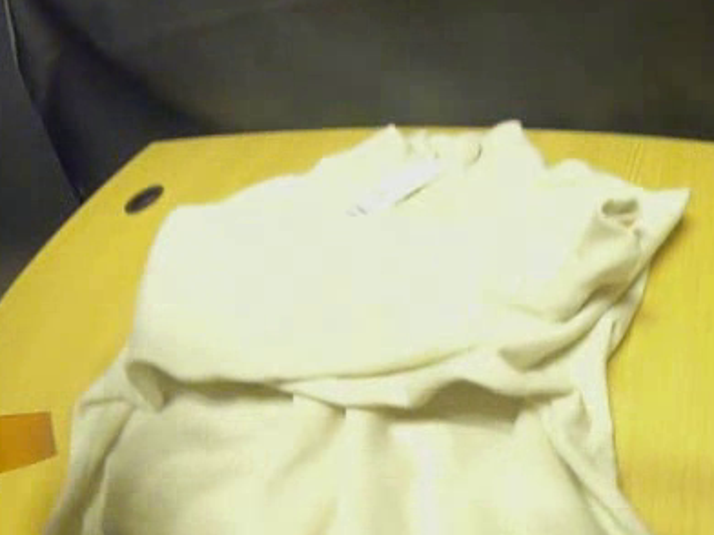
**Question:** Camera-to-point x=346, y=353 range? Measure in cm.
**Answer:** 34.5

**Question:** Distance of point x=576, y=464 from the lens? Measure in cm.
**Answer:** 25.7

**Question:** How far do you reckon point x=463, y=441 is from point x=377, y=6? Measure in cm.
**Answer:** 48.2

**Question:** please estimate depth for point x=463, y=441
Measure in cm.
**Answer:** 29.3

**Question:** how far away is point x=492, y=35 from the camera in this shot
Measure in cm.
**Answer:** 52.7

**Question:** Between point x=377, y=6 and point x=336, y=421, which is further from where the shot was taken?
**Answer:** point x=377, y=6

